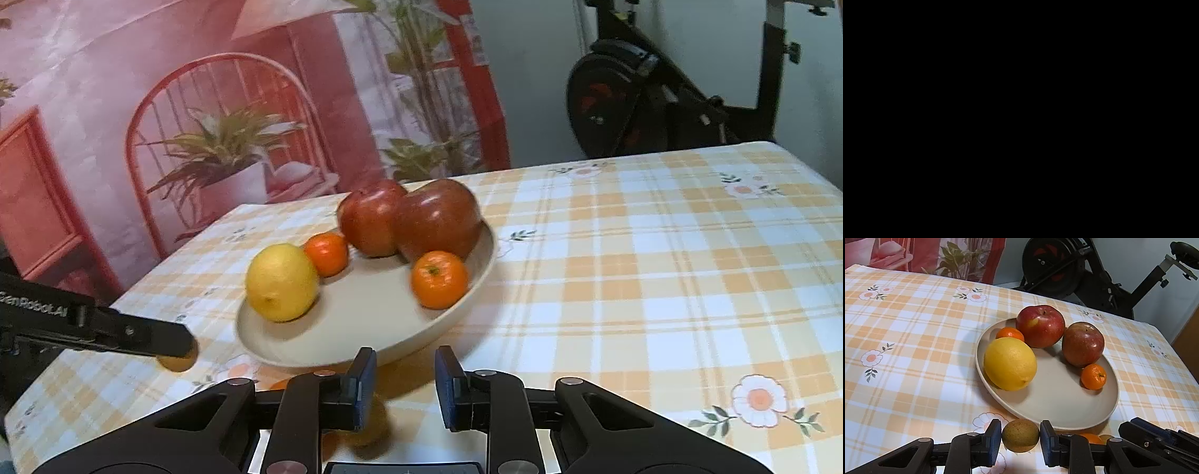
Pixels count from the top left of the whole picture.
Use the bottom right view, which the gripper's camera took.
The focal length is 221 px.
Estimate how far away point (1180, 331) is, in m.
0.692
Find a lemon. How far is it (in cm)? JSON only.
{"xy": [1010, 363], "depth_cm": 22.5}
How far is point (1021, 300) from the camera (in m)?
0.434
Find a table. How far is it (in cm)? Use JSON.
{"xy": [876, 379], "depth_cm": 21.9}
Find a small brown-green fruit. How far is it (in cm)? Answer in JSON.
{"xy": [1020, 440], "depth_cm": 13.9}
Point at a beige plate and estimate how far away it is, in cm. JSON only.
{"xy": [1053, 409], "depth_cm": 25.6}
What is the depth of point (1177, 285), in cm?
99.9
